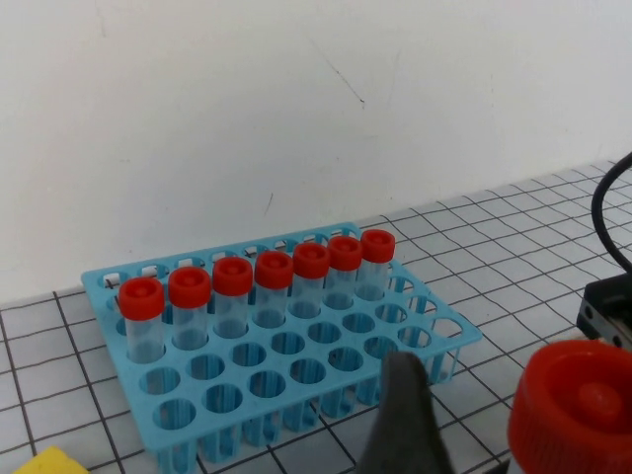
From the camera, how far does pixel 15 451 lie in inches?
16.48

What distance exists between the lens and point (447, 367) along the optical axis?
51.5 cm

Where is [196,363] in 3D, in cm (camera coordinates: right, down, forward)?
(-8.9, 8.8, 43.7)

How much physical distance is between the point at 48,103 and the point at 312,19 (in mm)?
250

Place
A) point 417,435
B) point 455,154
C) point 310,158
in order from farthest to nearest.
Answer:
point 455,154
point 310,158
point 417,435

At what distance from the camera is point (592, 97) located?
884 millimetres

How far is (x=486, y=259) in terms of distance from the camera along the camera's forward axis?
681 mm

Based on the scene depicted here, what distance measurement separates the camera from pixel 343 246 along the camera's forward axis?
0.473 metres

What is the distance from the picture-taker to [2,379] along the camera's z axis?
0.476 m

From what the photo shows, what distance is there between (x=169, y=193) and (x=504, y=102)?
17.90 inches

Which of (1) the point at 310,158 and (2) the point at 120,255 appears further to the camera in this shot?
(1) the point at 310,158

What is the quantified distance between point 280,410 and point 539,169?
2.093 ft

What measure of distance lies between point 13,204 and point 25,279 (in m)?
0.078

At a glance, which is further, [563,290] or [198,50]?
[563,290]

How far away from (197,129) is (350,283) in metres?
0.217

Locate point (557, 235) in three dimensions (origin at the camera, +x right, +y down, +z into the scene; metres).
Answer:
(0.296, -0.009, 0.750)

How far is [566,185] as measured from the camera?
896 mm

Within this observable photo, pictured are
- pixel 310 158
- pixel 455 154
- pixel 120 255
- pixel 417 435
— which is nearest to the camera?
pixel 417 435

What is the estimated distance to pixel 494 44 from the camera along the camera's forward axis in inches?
28.47

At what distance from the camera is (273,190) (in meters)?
0.647

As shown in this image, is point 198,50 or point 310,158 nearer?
point 198,50

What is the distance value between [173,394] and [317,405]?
11.3cm

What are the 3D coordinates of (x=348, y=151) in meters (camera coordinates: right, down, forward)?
(0.033, -0.104, 0.679)
